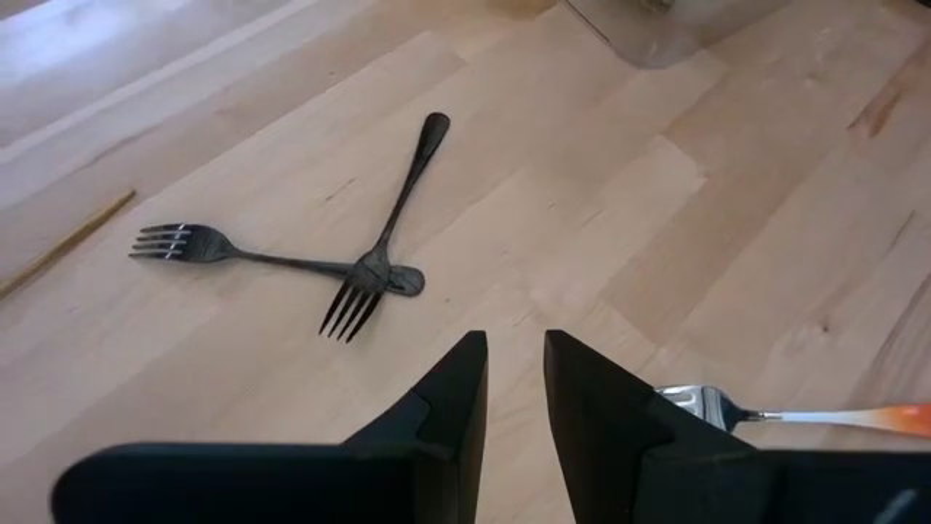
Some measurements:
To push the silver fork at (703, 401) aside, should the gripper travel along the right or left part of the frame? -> right
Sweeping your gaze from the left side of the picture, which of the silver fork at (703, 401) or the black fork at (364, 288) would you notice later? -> the silver fork
